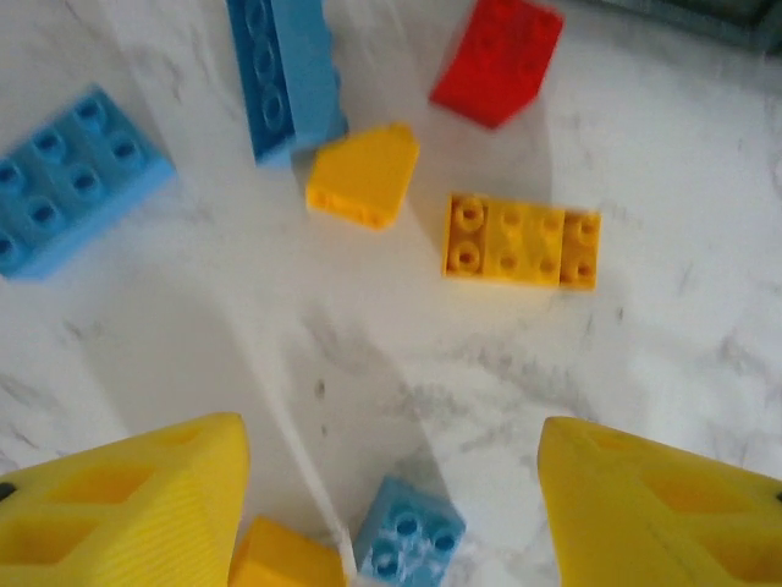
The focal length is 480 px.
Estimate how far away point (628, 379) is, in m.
0.214
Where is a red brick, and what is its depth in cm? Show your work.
Location: (499, 59)
Edge pixels: (461, 40), (543, 81)
Apparent size = √((543 − 461)² + (81 − 40)²) = 92 px
Real size ≈ 3.1 cm
Distance = focal length × real size / apparent size = 480 × 3.1 / 92 = 16.2 cm
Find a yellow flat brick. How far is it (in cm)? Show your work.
Location: (523, 241)
Edge pixels: (445, 234), (597, 251)
Apparent size = √((597 − 445)² + (251 − 234)²) = 153 px
Real size ≈ 6.2 cm
Distance = focal length × real size / apparent size = 480 × 6.2 / 153 = 19.5 cm
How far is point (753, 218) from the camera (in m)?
0.225
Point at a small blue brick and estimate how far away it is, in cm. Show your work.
Location: (409, 530)
Edge pixels: (365, 519), (450, 557)
Apparent size = √((450 − 365)² + (557 − 519)²) = 93 px
Real size ≈ 3.5 cm
Distance = focal length × real size / apparent size = 480 × 3.5 / 93 = 18.1 cm
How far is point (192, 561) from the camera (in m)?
0.072
